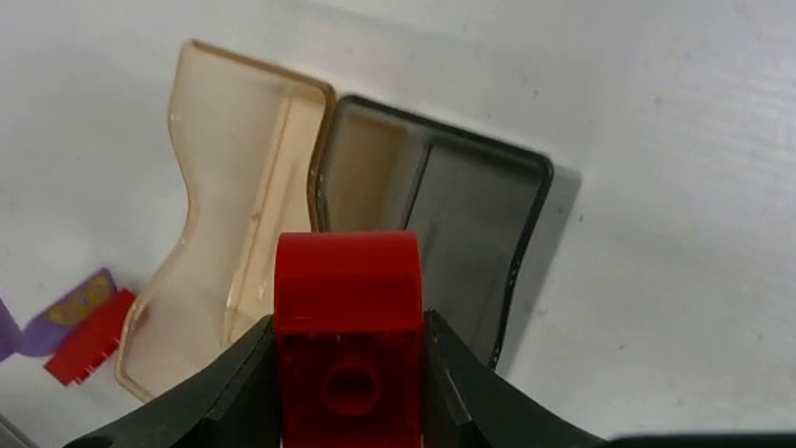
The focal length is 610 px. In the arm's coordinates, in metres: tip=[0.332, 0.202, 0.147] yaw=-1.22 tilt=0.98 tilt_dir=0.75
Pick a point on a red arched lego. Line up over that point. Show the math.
Red arched lego: pixel (347, 288)
Going straight down, the gripper lands at: (354, 326)
Gap right in the picture: about 0.009 m
Gap up in the picture: about 0.010 m
Picture right, in the arm's axes = (cos(yaw), sin(yaw)) = (cos(-1.22), sin(-1.22)) = (0.344, -0.939)
Picture up, in the arm's axes = (-sin(yaw), cos(yaw)) = (0.939, 0.344)
Move = gap right * picture right + gap up * picture up = 0.009 * (0.344, -0.939) + 0.010 * (0.939, 0.344) = (0.012, -0.005) m
New position = tip + move = (0.332, 0.202) + (0.012, -0.005) = (0.344, 0.197) m
Length of the move = sqrt(0.012^2 + (-0.005)^2) = 0.013 m
Lined up to begin with (within 0.02 m)? 0.013 < 0.02, so yes
